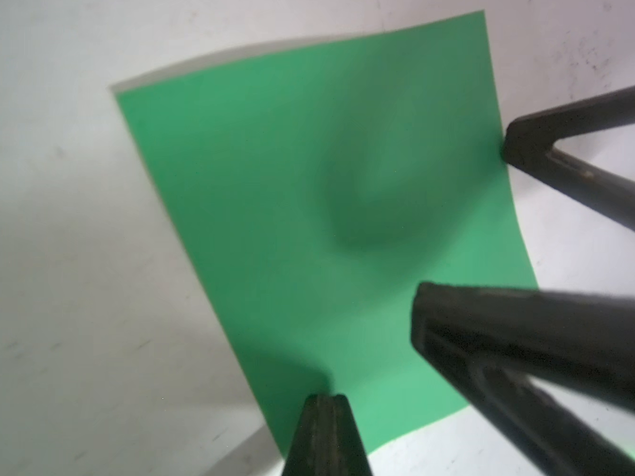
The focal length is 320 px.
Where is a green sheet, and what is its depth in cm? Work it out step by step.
Location: (322, 157)
Endpoints: (299, 49), (379, 445)
Size in the image = √((379 - 299)² + (445 - 49)²) = 404 px
True size ≈ 11.9 cm
Depth = focal length × true size / size in the image = 320 × 11.9 / 404 = 9.4 cm
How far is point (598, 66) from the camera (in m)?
0.141
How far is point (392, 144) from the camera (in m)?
0.095
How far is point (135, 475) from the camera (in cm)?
7.8
